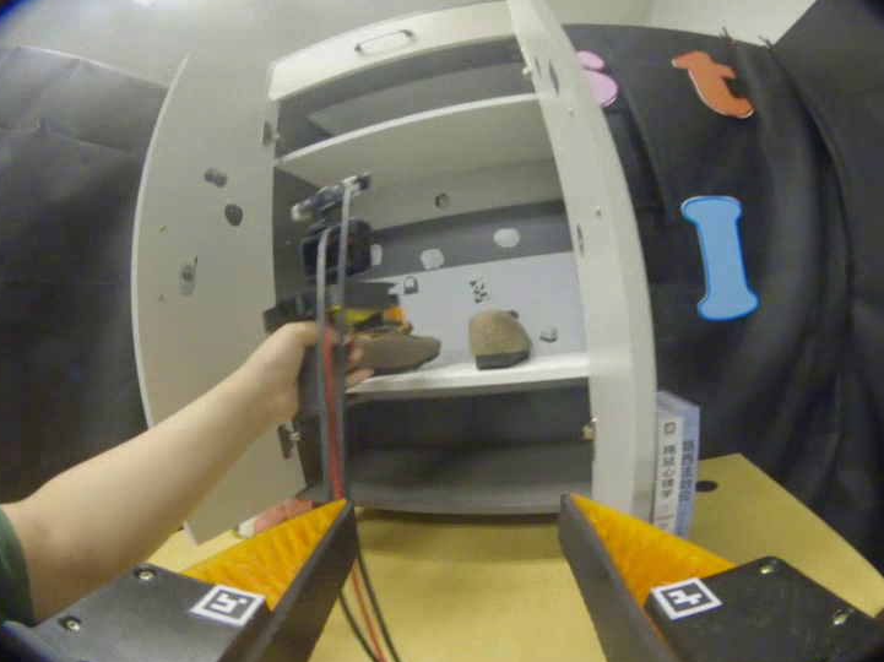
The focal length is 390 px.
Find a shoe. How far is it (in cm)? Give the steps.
Position in the image: (498, 337)
Edges: (470, 341), (529, 336)
Size in the image = √((529 − 470)² + (341 − 336)²) = 59 px
Real size ≈ 8.9 cm
Depth = focal length × real size ÷ size in the image = 390 × 8.9 ÷ 59 = 58.8 cm
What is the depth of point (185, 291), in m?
0.402
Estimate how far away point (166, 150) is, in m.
0.342
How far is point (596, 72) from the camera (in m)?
0.723
